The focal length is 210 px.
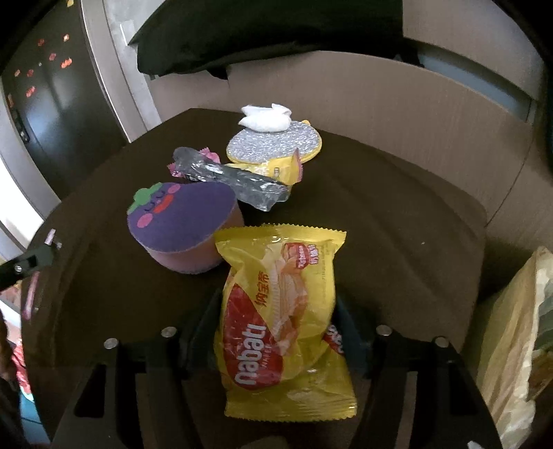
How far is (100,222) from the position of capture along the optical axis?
0.197 metres

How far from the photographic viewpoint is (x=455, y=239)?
0.128m

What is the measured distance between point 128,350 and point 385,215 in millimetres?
185

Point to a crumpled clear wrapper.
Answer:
(235,180)

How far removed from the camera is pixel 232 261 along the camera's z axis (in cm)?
9.9

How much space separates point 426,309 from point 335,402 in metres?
0.084

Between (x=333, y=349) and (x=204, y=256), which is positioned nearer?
(x=333, y=349)

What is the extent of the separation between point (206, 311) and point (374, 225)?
12.9 centimetres

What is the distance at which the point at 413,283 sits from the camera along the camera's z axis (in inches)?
4.58

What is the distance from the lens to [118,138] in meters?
1.521

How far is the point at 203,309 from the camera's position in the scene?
88mm

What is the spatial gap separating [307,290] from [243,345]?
37 mm

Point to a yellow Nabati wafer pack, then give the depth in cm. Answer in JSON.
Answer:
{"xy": [280, 311], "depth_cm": 8.8}

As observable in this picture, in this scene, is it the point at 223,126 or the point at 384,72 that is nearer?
the point at 384,72

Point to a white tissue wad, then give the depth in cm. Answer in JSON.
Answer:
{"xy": [266, 117], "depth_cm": 21.5}

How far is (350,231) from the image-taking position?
0.485 ft

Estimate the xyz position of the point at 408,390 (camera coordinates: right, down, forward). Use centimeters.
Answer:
(7.7, 9.0, 7.8)

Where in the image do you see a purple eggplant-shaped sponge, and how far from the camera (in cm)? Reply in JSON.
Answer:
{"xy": [180, 221], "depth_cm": 12.9}

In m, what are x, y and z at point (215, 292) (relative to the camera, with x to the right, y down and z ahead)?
(-0.030, 0.029, 0.100)

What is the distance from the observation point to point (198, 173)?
14.7cm

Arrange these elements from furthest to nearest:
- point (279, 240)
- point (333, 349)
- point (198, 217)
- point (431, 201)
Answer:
point (431, 201) → point (198, 217) → point (279, 240) → point (333, 349)
